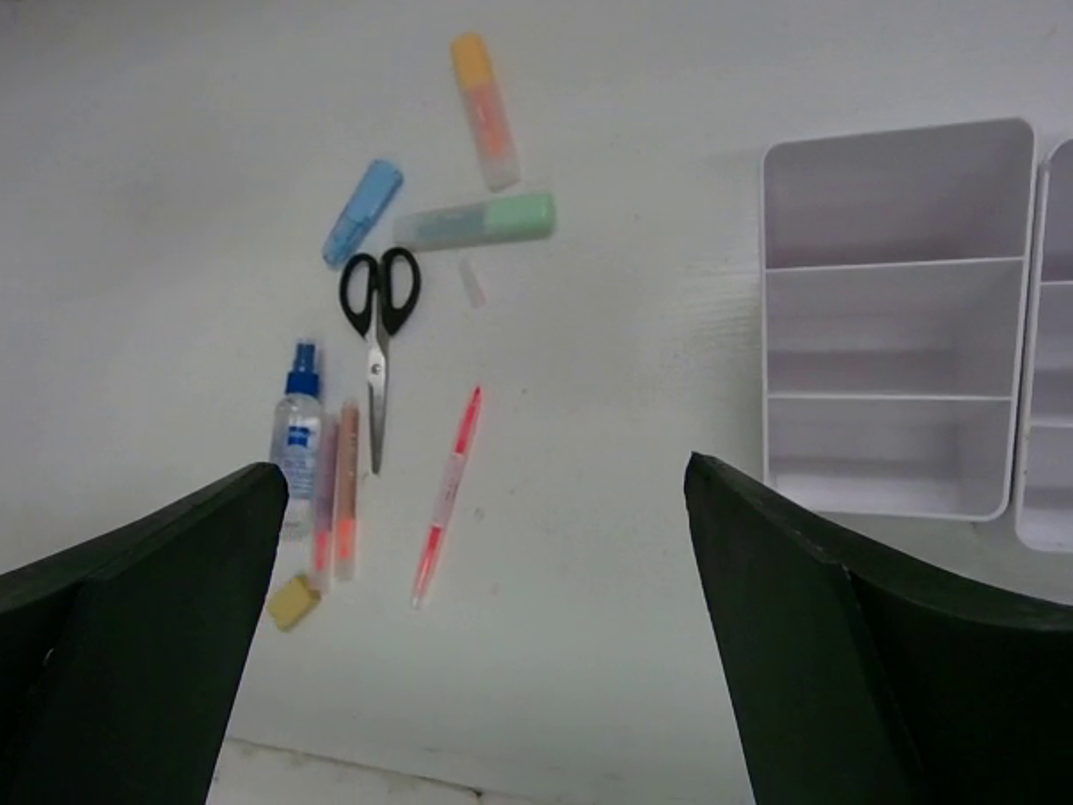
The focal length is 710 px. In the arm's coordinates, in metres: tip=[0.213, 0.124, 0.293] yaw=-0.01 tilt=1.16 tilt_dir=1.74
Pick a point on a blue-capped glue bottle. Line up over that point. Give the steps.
Blue-capped glue bottle: pixel (297, 430)
Where the gripper would land: (681, 529)
Offset right in the picture ≈ -0.247 m
Offset up in the picture ≈ 0.071 m
Picture right, in the arm's axes = (cos(yaw), sin(yaw)) = (cos(-0.01), sin(-0.01)) = (1.000, -0.010)
Picture up, in the arm's axes = (-sin(yaw), cos(yaw)) = (0.010, 1.000)
Move = offset right × picture right + offset up × picture up = -0.247 × (1.000, -0.010) + 0.071 × (0.010, 1.000) = (-0.246, 0.073) m
Goal = tip + move = (0.213, 0.124) + (-0.246, 0.073) = (-0.033, 0.197) m
Length of the move = √((-0.246)² + 0.073²) = 0.257 m
Already lined up (within 0.02 m)? 0.257 ≥ 0.02, so no
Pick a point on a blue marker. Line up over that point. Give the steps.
Blue marker: pixel (381, 183)
Where the gripper would land: (681, 529)
Offset right in the picture ≈ -0.191 m
Offset up in the picture ≈ 0.247 m
Picture right, in the arm's axes = (cos(yaw), sin(yaw)) = (cos(-0.01), sin(-0.01)) = (1.000, -0.010)
Picture up, in the arm's axes = (-sin(yaw), cos(yaw)) = (0.010, 1.000)
Move = offset right × picture right + offset up × picture up = -0.191 × (1.000, -0.010) + 0.247 × (0.010, 1.000) = (-0.189, 0.249) m
Goal = tip + move = (0.213, 0.124) + (-0.189, 0.249) = (0.024, 0.373) m
Length of the move = √((-0.189)² + 0.249²) = 0.313 m
Already lined up (within 0.02 m)? 0.313 ≥ 0.02, so no
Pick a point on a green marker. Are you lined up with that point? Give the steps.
Green marker: pixel (514, 217)
Where the gripper would land: (681, 529)
Offset right in the picture ≈ -0.090 m
Offset up in the picture ≈ 0.199 m
Picture right, in the arm's axes = (cos(yaw), sin(yaw)) = (cos(-0.01), sin(-0.01)) = (1.000, -0.010)
Picture up, in the arm's axes = (-sin(yaw), cos(yaw)) = (0.010, 1.000)
Move = offset right × picture right + offset up × picture up = -0.090 × (1.000, -0.010) + 0.199 × (0.010, 1.000) = (-0.088, 0.200) m
Goal = tip + move = (0.213, 0.124) + (-0.088, 0.200) = (0.125, 0.324) m
Length of the move = √((-0.088)² + 0.200²) = 0.219 m
Lined up (within 0.02 m)? 0.219 ≥ 0.02, so no
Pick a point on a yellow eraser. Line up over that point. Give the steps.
Yellow eraser: pixel (297, 599)
Where the gripper would land: (681, 529)
Offset right in the picture ≈ -0.256 m
Offset up in the picture ≈ -0.041 m
Picture right, in the arm's axes = (cos(yaw), sin(yaw)) = (cos(-0.01), sin(-0.01)) = (1.000, -0.010)
Picture up, in the arm's axes = (-sin(yaw), cos(yaw)) = (0.010, 1.000)
Move = offset right × picture right + offset up × picture up = -0.256 × (1.000, -0.010) + (-0.041) × (0.010, 1.000) = (-0.256, -0.038) m
Goal = tip + move = (0.213, 0.124) + (-0.256, -0.038) = (-0.043, 0.086) m
Length of the move = √((-0.256)² + (-0.038)²) = 0.259 m
Already lined up (within 0.02 m)? 0.259 ≥ 0.02, so no
